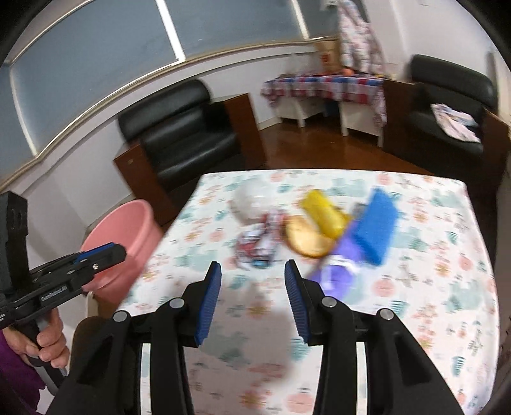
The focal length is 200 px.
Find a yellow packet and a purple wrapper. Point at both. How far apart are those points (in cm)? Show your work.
Yellow packet: pixel (323, 215), depth ≈ 23.0 cm
Purple wrapper: pixel (335, 271), depth ≈ 17.2 cm
Offset across the image ≈ 5.4 cm
Depth offset = 23.0 - 17.2 = 5.8 cm
Straight-line distance = √(offset across the image² + depth offset²) = √(5.4² + 5.8²) = 7.9 cm
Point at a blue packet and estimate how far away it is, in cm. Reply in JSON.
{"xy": [377, 230], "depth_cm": 18.2}
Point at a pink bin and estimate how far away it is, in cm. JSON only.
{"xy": [123, 236], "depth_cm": 40.4}
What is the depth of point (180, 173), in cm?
104.9
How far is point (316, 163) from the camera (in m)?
1.260
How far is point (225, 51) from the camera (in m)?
1.322
